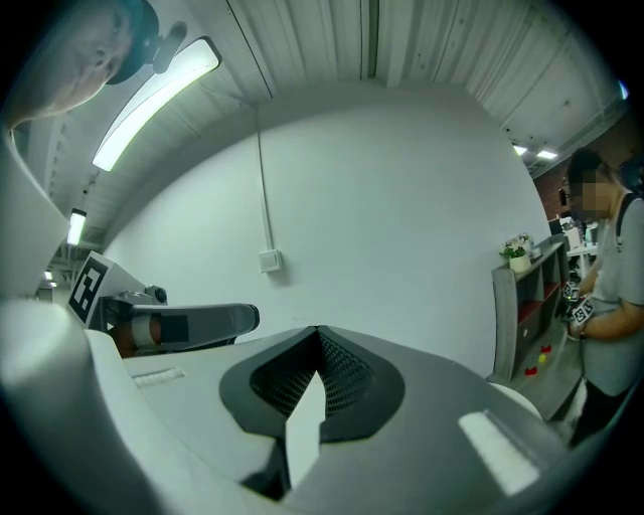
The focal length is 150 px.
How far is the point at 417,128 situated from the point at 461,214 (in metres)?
0.548

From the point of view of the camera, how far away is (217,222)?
731mm

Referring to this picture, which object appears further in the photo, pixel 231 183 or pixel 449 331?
pixel 231 183

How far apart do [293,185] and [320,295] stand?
52.0 cm

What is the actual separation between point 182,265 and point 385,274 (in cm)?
112.6

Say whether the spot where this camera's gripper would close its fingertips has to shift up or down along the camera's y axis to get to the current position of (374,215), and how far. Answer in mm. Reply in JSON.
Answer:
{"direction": "up", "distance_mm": 221}

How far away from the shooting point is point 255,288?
647 mm

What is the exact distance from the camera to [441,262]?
21.66 inches

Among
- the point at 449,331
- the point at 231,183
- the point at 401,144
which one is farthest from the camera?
the point at 231,183

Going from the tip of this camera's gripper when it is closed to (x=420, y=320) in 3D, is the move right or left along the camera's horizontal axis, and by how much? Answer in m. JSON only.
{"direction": "right", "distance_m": 0.410}

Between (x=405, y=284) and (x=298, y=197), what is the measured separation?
59.6 cm

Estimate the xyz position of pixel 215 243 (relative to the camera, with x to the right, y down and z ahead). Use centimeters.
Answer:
(-56.6, -6.1, 71.5)

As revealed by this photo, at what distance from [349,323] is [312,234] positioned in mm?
397

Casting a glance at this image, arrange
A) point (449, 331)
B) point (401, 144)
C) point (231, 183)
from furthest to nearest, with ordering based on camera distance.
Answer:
point (231, 183) → point (401, 144) → point (449, 331)

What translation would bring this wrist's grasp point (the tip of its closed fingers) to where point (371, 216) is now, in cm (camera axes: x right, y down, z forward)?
(21.7, -21.6, 50.8)

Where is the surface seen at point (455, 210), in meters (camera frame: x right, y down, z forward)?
(0.619, -0.208, 0.560)

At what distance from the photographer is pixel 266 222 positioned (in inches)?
26.74

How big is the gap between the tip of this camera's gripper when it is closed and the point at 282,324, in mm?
577

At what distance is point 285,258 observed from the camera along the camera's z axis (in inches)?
25.43

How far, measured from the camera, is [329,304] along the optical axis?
23.46 inches

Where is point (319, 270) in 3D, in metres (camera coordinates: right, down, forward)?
(-0.011, 0.060, 0.620)

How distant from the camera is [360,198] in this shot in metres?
0.631

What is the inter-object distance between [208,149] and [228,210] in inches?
25.95

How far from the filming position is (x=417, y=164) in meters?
0.608

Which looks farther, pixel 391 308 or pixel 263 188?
pixel 263 188

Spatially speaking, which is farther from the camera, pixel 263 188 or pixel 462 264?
pixel 263 188

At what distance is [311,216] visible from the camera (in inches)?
25.70
